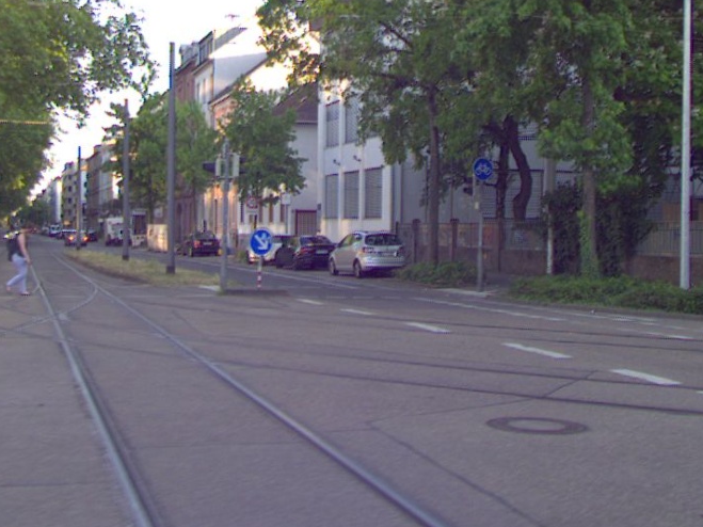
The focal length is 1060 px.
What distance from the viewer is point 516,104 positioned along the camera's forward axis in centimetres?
2645

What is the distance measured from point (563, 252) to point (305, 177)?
67.2ft

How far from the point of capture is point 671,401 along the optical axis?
9.76m

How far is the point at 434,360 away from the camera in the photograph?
488 inches

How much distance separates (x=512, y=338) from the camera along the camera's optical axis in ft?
48.6

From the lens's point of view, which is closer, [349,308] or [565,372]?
[565,372]

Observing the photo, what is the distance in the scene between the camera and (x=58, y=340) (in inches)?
551

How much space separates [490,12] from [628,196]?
9.58 meters

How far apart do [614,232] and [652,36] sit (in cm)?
538

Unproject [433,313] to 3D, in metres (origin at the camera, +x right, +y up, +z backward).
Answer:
(1.50, -0.88, -20.02)

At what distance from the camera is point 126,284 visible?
28280 mm

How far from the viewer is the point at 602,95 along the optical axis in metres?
23.8

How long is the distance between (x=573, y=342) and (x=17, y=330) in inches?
313

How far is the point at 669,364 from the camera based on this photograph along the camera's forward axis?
41.0 feet

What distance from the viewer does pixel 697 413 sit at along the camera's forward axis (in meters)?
9.15

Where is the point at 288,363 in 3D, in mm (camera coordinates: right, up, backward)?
(-721, -1069, -11866)

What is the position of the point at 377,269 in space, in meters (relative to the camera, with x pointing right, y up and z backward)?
(0.80, -0.19, -36.01)

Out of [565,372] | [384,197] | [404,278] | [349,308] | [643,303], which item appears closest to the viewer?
[565,372]

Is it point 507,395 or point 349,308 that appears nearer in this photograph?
point 507,395

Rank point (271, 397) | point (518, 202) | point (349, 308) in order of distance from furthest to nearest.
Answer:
point (518, 202) → point (349, 308) → point (271, 397)

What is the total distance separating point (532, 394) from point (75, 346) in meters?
6.24

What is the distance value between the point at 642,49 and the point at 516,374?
1578 centimetres

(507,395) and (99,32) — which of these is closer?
(507,395)
